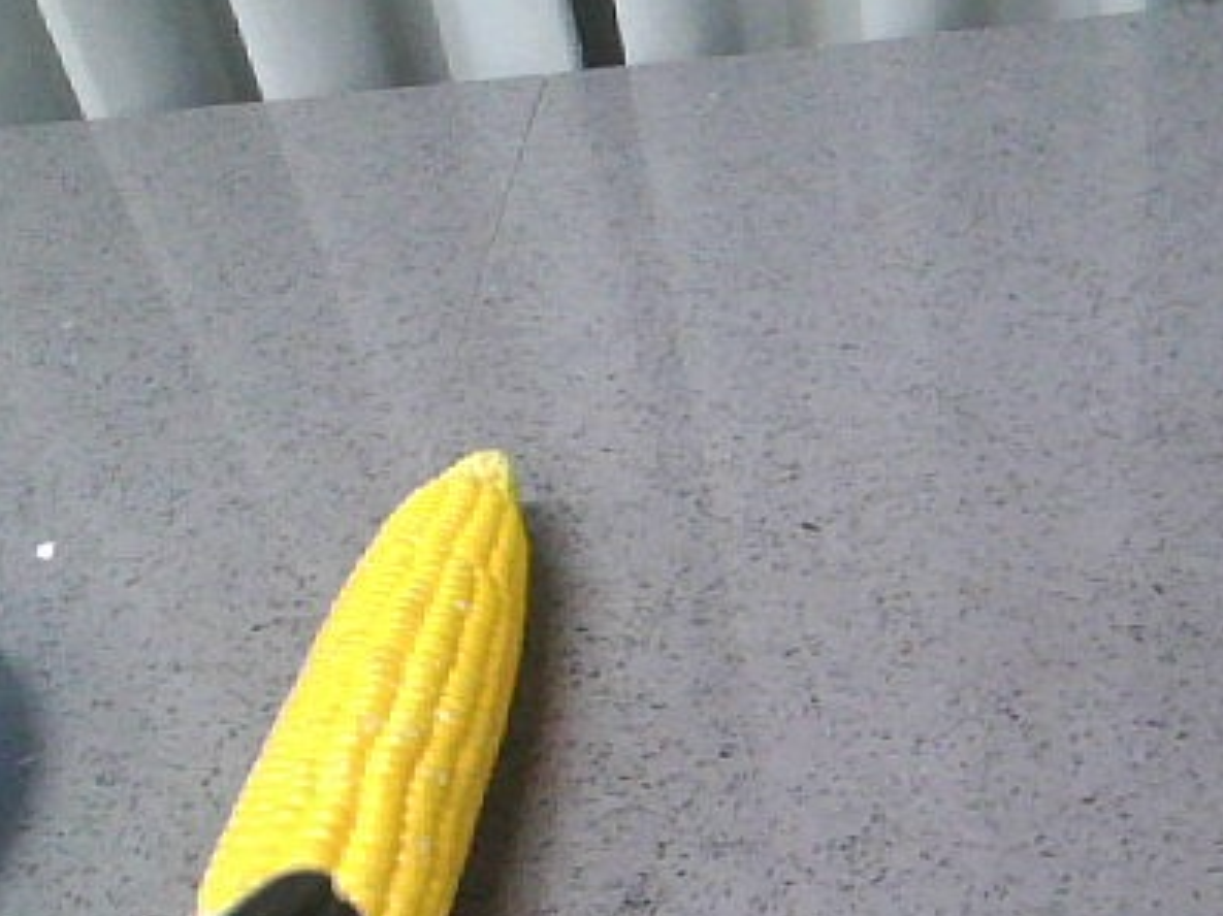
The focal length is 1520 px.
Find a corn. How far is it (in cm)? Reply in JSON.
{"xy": [373, 775], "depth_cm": 31.2}
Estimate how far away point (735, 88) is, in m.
0.687
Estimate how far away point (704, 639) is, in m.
0.405
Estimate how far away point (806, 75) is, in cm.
69.2
